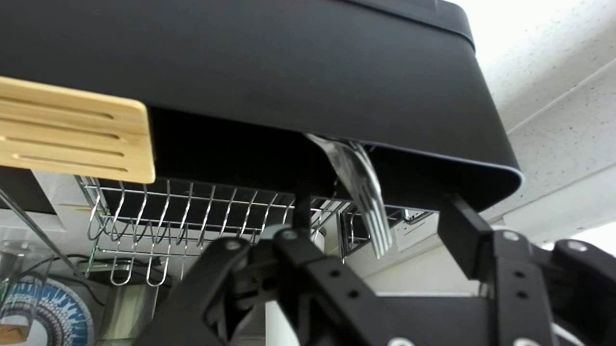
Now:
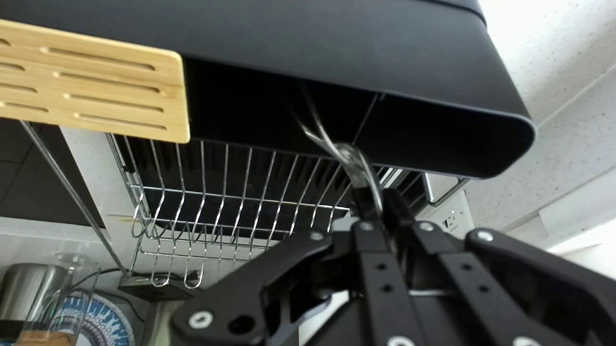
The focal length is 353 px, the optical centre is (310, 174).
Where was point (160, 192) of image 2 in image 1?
[120, 193]
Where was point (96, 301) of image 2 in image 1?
[49, 285]
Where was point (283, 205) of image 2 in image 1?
[253, 206]
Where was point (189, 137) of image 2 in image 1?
[154, 178]
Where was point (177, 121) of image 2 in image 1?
[141, 165]
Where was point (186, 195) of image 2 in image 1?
[149, 196]
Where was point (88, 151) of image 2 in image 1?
hidden
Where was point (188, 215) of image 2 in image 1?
[152, 214]
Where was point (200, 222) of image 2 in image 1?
[165, 220]
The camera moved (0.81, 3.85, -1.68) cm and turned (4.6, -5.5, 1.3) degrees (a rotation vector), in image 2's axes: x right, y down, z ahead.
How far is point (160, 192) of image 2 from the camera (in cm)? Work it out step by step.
In image 1: (120, 193)
Lens distortion: small
Without the rotation = (120, 193) rotated by (-4.6, 5.5, -1.3) degrees = (161, 224)
Disparity in y = 224 − 192 = 32 px
Pixels from centre = 224 − 174 = 50 px
Depth = (focal length × move down − pixels from centre × move ahead) / disparity = (353 × 3.85 − 50 × (-1.68)) / 32 = (1359.05 − (-84)) / 32 = 1443.05 / 32 = 45.1 cm
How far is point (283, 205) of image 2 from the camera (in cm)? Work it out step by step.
In image 1: (253, 206)
Lens distortion: small
Without the rotation = (253, 206) rotated by (-4.6, 5.5, -1.3) degrees = (288, 235)
Disparity in y = 235 − 205 = 30 px
Pixels from centre = 235 − 174 = 61 px
Depth = (focal length × move down − pixels from centre × move ahead) / disparity = (353 × 3.85 − 61 × (-1.68)) / 30 = (1359.05 − (-102.48)) / 30 = 1461.53 / 30 = 48.7 cm
